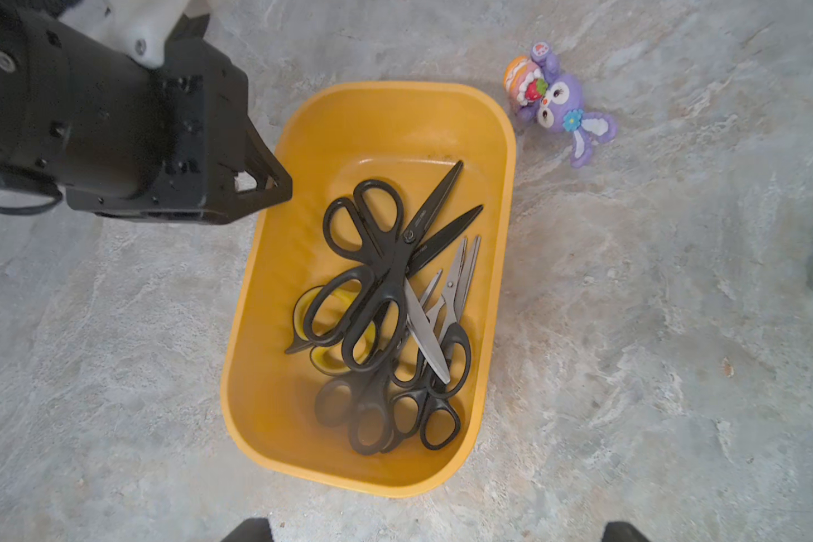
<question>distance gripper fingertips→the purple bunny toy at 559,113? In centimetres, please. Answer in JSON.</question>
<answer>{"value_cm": 28.4}</answer>
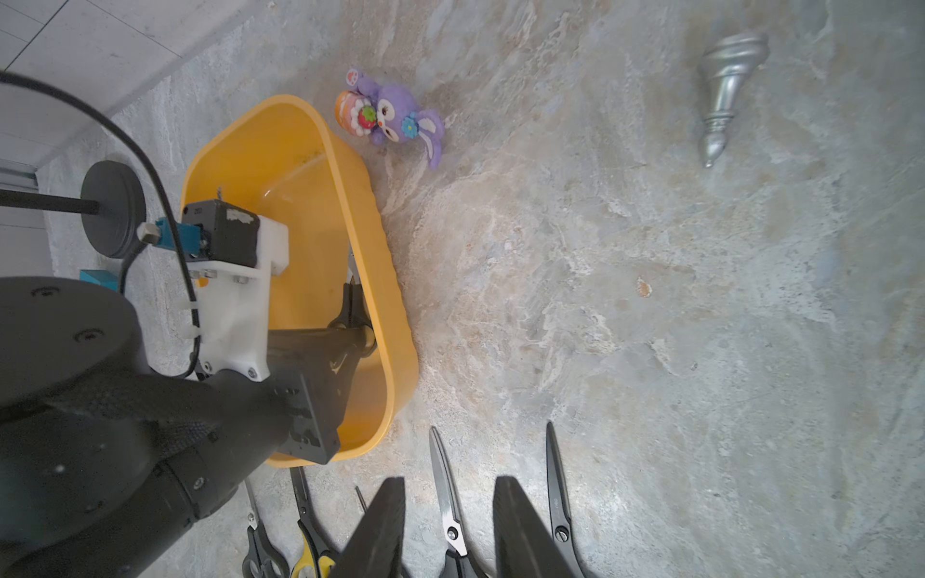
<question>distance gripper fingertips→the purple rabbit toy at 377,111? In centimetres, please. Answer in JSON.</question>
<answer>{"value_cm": 24.2}</answer>
